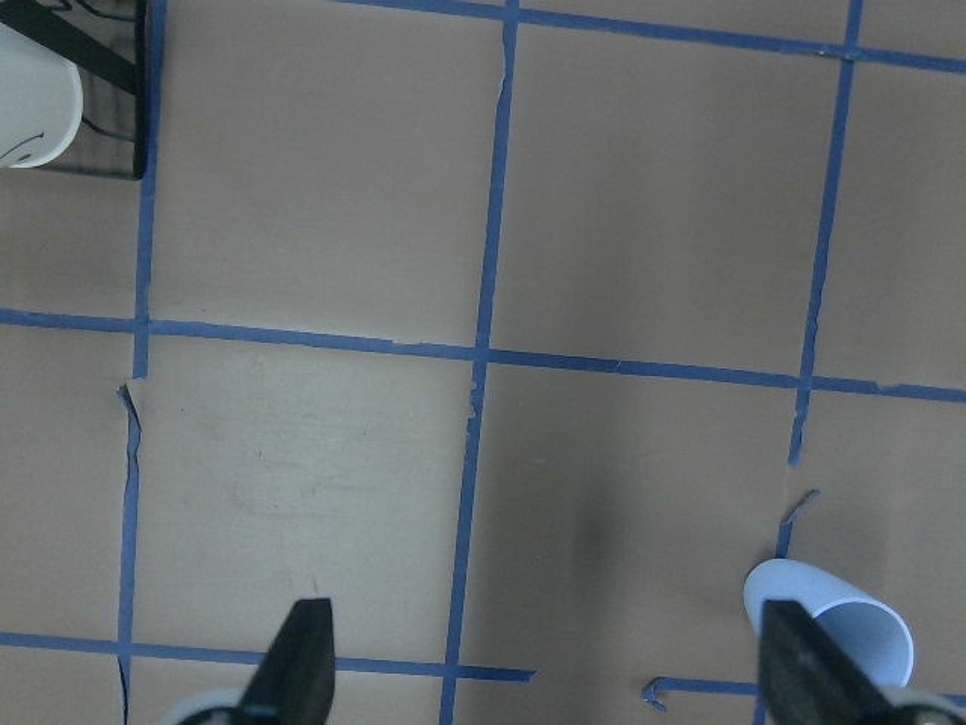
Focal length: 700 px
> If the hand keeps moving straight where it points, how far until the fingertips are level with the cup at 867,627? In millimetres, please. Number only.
291
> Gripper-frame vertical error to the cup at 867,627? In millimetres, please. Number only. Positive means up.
-150
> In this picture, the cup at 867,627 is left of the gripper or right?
right
